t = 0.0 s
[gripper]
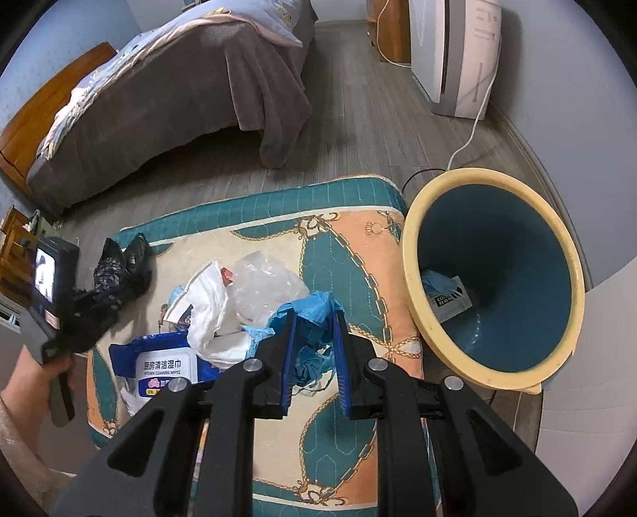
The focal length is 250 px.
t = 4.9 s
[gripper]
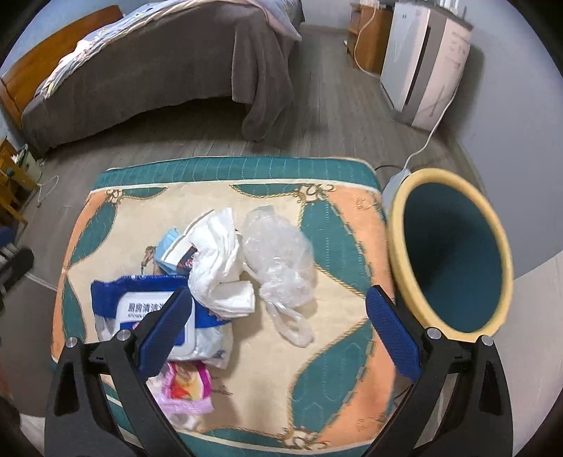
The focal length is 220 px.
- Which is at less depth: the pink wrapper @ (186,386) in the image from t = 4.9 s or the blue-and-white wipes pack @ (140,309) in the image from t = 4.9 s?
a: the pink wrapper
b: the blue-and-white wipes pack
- a
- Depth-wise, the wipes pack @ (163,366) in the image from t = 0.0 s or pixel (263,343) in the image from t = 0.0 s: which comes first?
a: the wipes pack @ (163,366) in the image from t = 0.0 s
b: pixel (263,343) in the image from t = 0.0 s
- b
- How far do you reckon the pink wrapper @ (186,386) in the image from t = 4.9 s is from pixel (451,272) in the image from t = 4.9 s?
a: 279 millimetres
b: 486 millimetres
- b
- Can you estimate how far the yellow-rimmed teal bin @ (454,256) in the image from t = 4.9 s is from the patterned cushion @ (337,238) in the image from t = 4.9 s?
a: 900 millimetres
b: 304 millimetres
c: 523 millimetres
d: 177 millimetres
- b
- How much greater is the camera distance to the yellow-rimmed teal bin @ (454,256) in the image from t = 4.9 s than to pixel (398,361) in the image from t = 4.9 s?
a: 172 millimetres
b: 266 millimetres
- b
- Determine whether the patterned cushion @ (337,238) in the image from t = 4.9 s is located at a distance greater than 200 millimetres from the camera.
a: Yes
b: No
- a
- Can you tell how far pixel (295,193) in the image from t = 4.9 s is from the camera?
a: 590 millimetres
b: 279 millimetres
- b
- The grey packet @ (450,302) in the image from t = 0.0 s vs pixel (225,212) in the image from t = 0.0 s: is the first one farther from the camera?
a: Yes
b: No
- a
